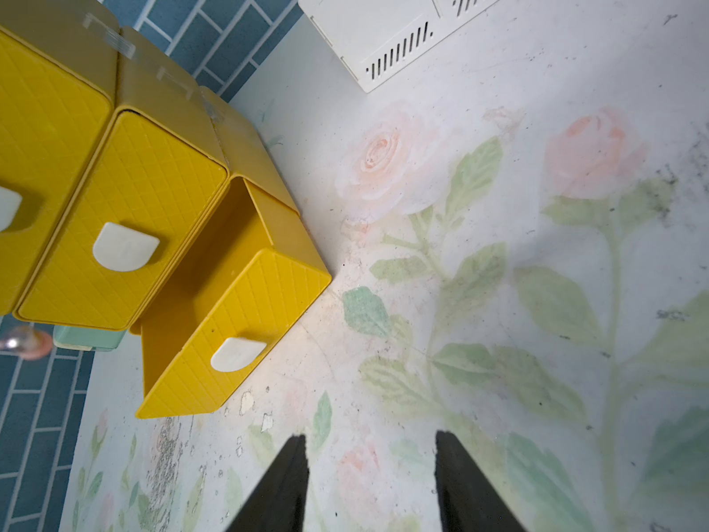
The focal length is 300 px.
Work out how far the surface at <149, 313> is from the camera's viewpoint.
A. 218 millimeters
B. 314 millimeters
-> B. 314 millimeters
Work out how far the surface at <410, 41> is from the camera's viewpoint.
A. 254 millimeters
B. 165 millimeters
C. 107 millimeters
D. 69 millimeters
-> A. 254 millimeters
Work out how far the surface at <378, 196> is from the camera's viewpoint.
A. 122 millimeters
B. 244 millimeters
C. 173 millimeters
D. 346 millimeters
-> B. 244 millimeters
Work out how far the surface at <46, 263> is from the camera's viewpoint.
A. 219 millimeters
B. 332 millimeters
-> A. 219 millimeters
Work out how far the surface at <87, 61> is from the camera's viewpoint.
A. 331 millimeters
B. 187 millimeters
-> B. 187 millimeters
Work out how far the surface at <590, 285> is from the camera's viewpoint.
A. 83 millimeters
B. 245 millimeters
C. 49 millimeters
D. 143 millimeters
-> D. 143 millimeters
